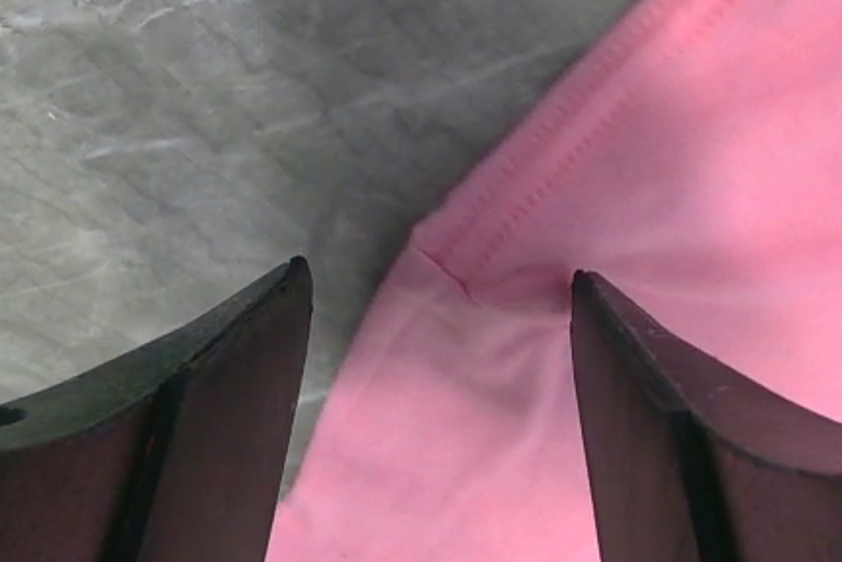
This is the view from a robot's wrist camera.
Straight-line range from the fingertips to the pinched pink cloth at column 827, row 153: 3 in.
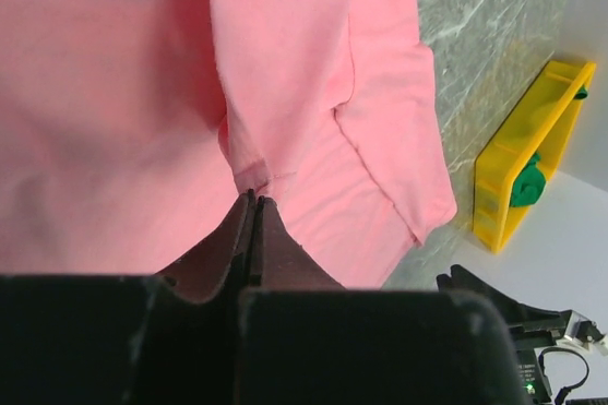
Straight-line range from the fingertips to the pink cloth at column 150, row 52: 3 in.
